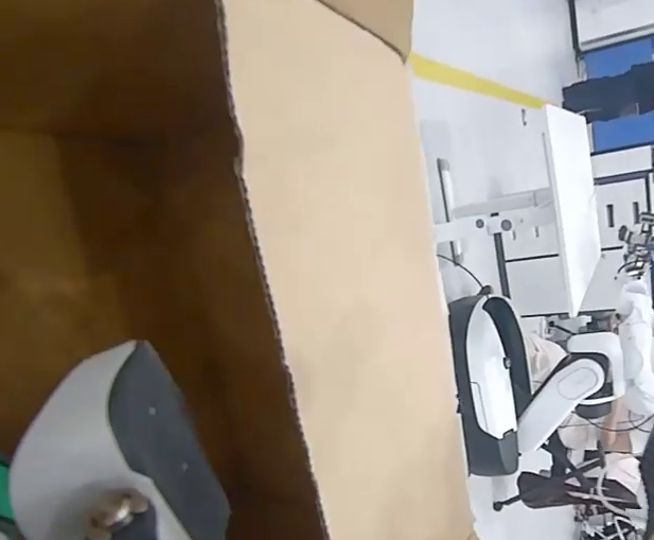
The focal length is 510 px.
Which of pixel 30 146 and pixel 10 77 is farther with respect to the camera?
pixel 30 146

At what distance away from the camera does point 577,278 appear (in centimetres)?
150.1

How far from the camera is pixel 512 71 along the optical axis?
144.29 inches

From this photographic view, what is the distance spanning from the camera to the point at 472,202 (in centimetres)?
271.8

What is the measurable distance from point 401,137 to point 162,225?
0.150m

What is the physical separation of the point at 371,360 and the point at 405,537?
0.070 meters

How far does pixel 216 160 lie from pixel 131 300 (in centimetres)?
8.4

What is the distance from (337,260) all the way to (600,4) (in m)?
6.420

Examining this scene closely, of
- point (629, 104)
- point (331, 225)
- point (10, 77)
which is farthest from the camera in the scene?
point (629, 104)

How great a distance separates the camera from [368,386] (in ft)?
0.538

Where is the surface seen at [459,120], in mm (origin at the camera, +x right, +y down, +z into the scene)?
(691, -776, 2707)

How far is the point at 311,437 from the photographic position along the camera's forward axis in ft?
0.439

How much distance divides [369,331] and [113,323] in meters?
0.158

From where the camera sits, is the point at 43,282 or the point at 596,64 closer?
the point at 43,282

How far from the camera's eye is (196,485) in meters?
0.101

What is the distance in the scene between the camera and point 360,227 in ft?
0.569

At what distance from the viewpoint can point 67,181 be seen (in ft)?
0.865

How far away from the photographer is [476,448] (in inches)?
70.16

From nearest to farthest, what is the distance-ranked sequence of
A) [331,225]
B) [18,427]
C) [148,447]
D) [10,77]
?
[148,447] < [331,225] < [10,77] < [18,427]

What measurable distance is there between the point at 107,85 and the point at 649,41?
6.622 m

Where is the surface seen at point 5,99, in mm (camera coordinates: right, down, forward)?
(-113, -59, 207)

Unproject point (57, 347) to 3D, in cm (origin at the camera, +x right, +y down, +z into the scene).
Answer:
(-12.2, 3.6, 24.8)
